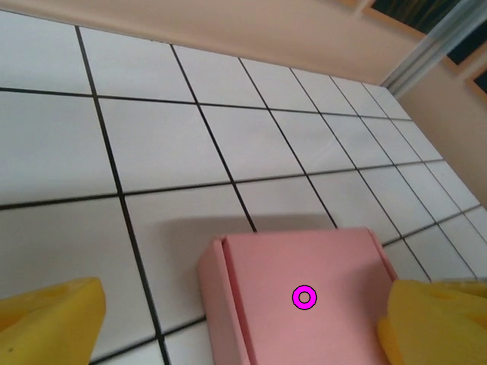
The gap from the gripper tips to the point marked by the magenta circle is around 11 cm.
